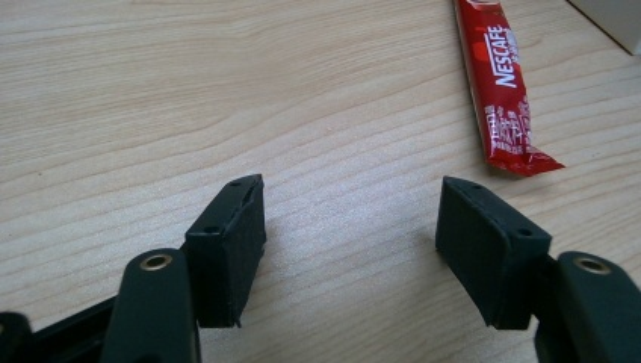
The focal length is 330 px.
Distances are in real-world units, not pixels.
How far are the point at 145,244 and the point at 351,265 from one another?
2.67 inches

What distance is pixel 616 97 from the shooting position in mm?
145

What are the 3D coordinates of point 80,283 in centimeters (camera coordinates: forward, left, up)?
(10.1, 7.4, -3.2)

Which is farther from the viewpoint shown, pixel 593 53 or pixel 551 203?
pixel 593 53

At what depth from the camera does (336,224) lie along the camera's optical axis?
4.43 inches

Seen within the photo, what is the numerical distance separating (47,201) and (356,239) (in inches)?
4.29

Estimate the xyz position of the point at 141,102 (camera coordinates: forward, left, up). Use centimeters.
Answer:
(13.8, 7.6, 3.4)

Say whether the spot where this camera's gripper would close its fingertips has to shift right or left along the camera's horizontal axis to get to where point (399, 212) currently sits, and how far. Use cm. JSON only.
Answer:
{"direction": "right", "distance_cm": 1.8}

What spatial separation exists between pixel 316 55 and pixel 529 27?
11.4cm

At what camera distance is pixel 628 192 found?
0.12 m

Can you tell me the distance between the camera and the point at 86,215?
4.42 inches

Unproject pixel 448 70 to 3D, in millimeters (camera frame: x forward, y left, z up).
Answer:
(152, -59, 52)

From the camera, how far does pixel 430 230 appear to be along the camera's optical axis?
11.2 centimetres

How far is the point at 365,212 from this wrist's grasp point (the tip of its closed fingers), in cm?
0.7

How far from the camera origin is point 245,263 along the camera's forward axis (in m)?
0.08

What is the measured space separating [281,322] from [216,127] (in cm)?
7.9

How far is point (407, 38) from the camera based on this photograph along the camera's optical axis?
6.43 inches

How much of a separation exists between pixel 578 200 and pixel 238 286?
0.12 metres

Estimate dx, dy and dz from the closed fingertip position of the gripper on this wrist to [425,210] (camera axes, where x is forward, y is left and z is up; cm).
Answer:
(0.2, -2.7, -0.3)

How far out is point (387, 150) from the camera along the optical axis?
129mm

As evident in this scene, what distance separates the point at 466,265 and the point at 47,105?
0.17 m

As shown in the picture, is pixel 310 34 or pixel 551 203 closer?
pixel 551 203

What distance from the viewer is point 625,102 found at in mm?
144

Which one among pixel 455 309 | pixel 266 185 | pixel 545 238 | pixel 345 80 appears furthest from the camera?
pixel 345 80

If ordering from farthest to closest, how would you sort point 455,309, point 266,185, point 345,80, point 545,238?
point 345,80 > point 266,185 > point 455,309 > point 545,238

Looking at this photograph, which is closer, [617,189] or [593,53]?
[617,189]

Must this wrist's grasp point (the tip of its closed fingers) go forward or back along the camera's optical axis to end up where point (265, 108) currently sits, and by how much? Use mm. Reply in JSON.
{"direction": "forward", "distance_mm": 25}
